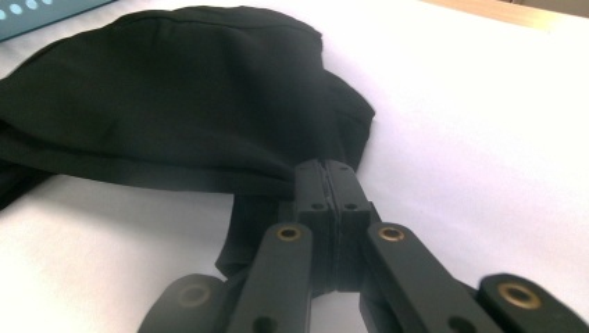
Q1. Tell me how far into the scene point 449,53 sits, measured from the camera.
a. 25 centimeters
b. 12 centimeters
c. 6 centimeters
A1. a

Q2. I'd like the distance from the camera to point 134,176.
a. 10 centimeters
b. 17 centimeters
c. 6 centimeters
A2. b

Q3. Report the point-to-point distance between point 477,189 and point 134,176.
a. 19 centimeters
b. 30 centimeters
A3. a

